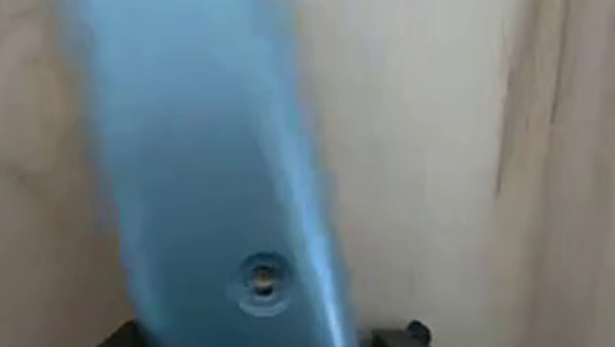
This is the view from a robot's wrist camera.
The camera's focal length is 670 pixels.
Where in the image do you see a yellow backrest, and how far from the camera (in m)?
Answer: I can't tell, because I don't see any yellow backrest.
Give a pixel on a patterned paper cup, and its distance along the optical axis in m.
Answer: There isn't a patterned paper cup in this view.
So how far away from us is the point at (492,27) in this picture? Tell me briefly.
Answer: Seen from the camera, the point at (492,27) lies at a depth of 0.11m.
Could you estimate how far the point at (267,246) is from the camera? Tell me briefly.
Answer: Measured from the camera, the point at (267,246) is 0.09m away.
